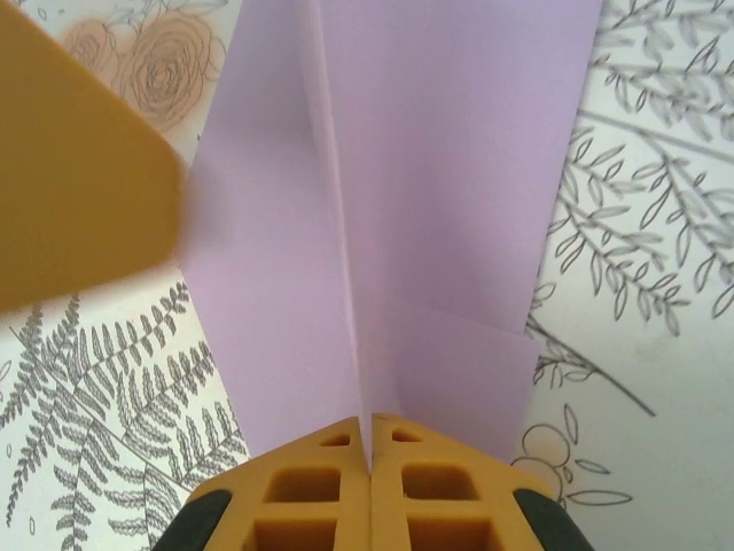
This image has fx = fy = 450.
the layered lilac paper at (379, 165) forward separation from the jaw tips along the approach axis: 0.039 metres.
